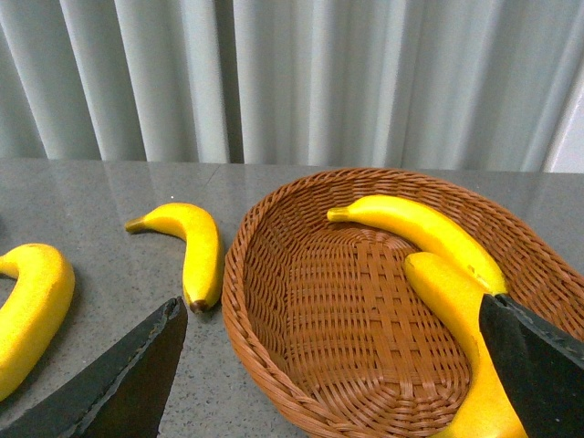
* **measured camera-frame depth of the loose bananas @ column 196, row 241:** 35 centimetres
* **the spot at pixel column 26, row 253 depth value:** 33 centimetres
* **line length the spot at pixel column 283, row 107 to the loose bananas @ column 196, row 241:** 35 centimetres
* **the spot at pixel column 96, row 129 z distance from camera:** 63 centimetres
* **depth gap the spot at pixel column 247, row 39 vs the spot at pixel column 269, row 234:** 19 centimetres
